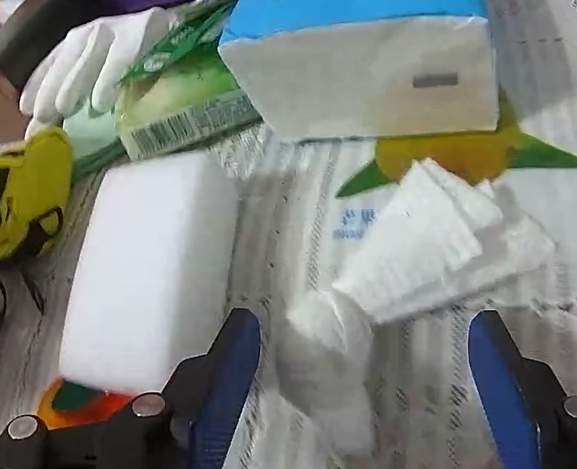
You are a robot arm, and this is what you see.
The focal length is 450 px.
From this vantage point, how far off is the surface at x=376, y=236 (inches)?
5.3 inches
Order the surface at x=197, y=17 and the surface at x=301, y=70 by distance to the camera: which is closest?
The surface at x=301, y=70
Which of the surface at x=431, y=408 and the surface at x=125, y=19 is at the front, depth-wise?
The surface at x=431, y=408
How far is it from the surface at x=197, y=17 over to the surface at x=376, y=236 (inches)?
6.4 inches
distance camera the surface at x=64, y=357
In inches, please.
5.3 inches
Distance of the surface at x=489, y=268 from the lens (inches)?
4.8 inches
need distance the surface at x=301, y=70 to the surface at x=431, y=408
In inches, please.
4.4 inches
